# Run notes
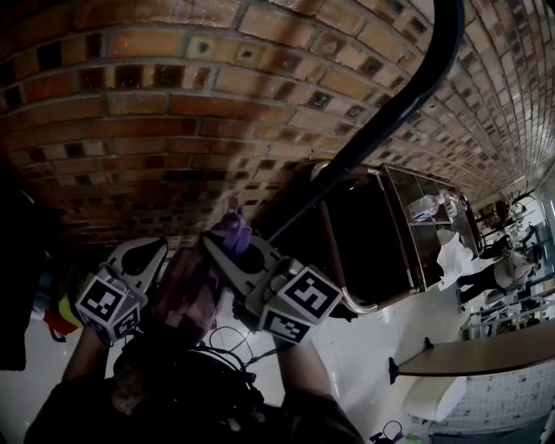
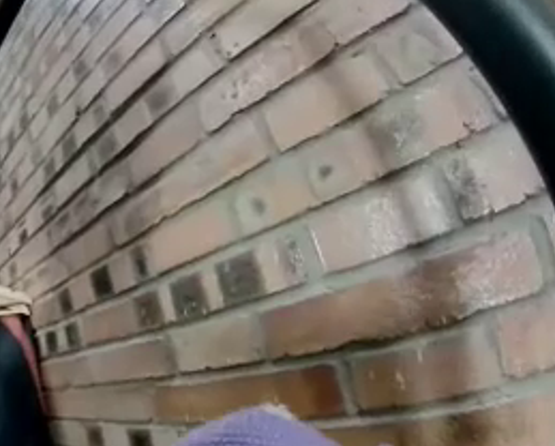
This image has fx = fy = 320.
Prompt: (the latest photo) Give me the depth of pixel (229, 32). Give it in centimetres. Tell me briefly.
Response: Depth: 37.6 cm.

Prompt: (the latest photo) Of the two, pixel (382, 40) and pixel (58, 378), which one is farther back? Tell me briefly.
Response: The farther one is pixel (58, 378).

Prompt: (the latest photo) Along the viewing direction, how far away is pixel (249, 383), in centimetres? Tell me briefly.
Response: Estimated at 32.4 cm.

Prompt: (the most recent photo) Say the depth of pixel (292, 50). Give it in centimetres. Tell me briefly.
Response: Around 34.7 cm.

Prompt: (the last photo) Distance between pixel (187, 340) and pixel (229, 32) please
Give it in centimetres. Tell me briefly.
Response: 36.6 cm

